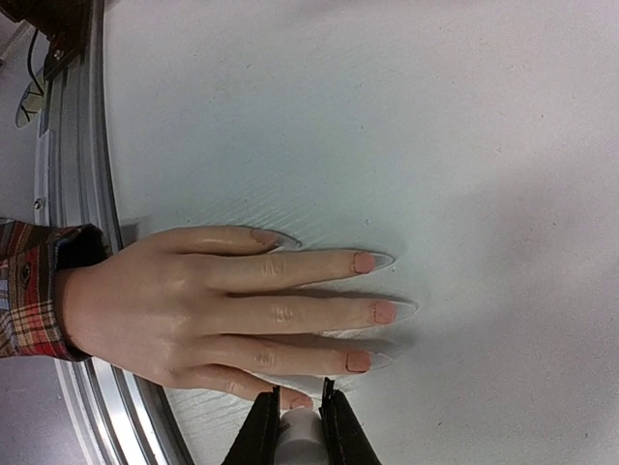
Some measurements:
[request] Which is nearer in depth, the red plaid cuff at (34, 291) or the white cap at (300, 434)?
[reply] the white cap
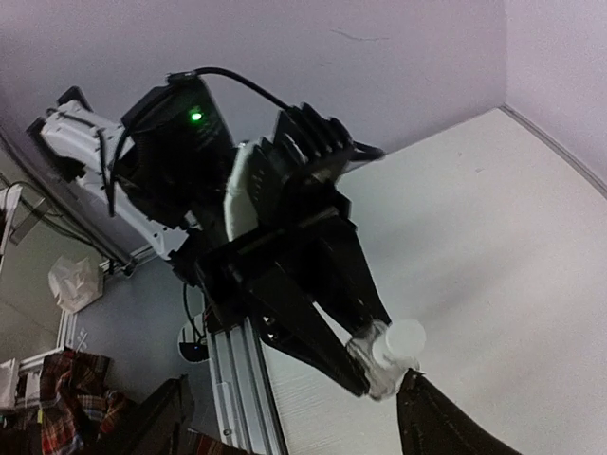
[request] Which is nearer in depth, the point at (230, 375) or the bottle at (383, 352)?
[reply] the bottle at (383, 352)
